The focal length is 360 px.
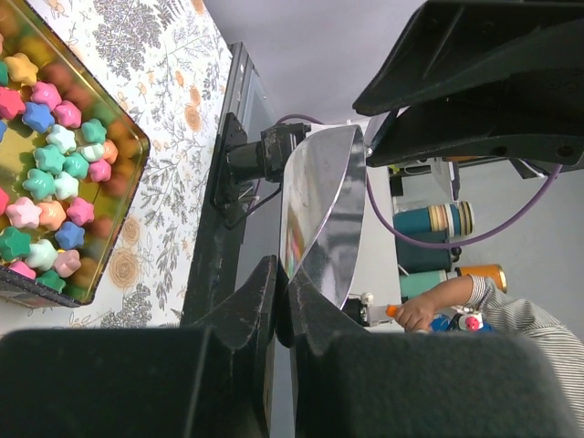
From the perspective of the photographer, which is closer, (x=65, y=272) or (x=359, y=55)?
(x=65, y=272)

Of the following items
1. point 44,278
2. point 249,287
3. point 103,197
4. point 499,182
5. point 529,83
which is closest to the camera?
point 249,287

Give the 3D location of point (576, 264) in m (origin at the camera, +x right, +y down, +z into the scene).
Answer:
(1.963, 0.281, 2.380)

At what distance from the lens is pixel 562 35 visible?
15.9 centimetres

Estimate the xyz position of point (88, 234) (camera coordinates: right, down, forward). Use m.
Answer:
(-0.171, 0.010, 0.309)

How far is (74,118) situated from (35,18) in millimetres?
79

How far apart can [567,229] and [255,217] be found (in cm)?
272.6

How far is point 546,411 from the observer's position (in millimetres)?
29

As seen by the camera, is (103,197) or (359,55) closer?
(103,197)

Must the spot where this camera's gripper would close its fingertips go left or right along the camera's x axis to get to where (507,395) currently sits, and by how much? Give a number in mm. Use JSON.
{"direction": "right", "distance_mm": 20}

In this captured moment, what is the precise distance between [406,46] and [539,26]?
61 millimetres

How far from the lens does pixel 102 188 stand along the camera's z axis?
341 millimetres

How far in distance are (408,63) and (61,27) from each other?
32.3 centimetres

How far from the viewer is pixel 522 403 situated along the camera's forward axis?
2.9cm

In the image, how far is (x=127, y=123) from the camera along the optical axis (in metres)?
0.33

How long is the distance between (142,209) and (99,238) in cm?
10.9

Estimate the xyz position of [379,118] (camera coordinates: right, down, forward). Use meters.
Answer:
(0.056, -0.061, 0.211)

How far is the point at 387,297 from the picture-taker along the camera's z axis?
233.1 cm

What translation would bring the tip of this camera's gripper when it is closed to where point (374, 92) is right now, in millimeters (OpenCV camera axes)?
(49, -87, 39)

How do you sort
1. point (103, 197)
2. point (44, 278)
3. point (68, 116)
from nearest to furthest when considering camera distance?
point (44, 278) → point (68, 116) → point (103, 197)

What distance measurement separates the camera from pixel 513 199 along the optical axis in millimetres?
2662

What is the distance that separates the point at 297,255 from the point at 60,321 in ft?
0.88

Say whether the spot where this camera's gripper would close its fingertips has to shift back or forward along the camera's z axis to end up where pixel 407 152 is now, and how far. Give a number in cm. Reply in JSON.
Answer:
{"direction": "forward", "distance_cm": 5.3}

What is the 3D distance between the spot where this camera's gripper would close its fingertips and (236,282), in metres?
0.46

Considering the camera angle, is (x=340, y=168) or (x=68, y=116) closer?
(x=340, y=168)

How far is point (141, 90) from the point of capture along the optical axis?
42.7 cm

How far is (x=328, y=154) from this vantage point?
0.498 feet
